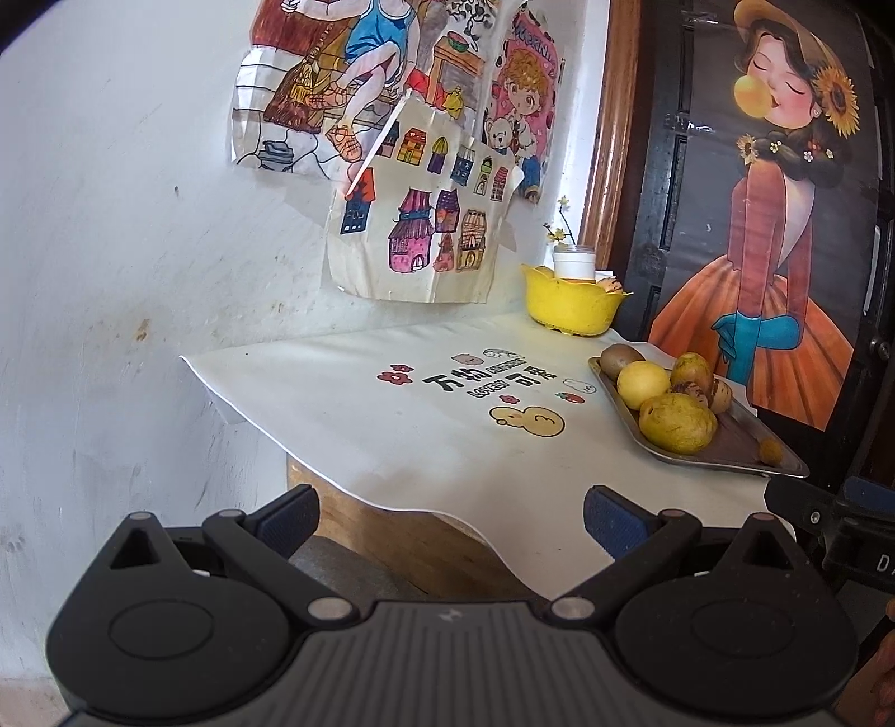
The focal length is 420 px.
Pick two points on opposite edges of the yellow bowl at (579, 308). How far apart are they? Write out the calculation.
Physical span ≈ 17.0 cm
Edge pixels: (526, 291), (614, 318)
Span in the image = √((614 − 526)² + (318 − 291)²) = 92 px
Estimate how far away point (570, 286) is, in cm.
66.7
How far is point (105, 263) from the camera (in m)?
0.233
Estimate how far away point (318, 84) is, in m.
0.319
